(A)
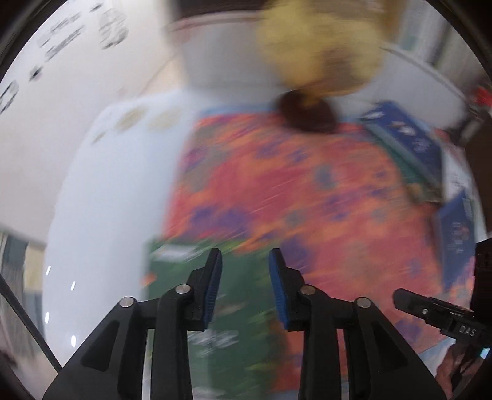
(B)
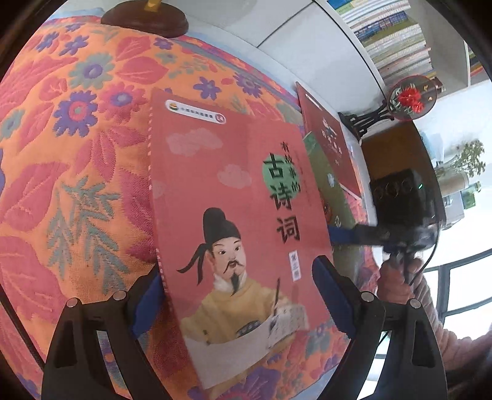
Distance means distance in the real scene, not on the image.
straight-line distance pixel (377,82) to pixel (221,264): 56.6 cm.
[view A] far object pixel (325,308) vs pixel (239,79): Pixel (239,79).
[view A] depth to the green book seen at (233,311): 20.1 cm.
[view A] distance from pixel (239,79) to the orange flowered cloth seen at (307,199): 32.0 cm.
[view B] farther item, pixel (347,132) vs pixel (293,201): Pixel (347,132).
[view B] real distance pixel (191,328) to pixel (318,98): 52.0 cm.
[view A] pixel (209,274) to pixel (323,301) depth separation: 2.7 cm.
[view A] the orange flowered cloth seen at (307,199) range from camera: 25.3 cm.
